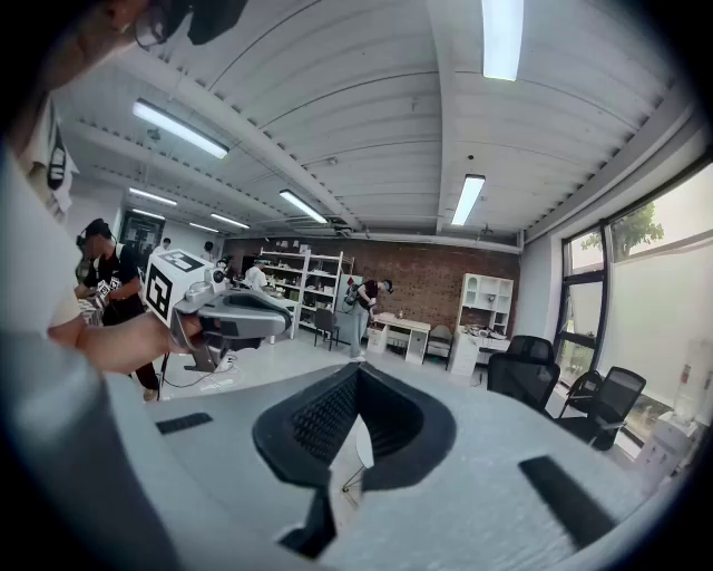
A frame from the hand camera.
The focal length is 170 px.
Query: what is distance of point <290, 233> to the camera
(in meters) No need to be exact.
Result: 5.04 m
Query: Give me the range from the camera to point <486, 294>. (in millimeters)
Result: 2897 mm
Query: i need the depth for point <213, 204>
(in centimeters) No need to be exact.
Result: 368 cm
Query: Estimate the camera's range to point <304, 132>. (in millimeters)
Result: 1491 mm
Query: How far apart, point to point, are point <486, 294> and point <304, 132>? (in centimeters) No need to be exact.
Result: 399 cm
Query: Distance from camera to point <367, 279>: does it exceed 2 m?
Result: Yes
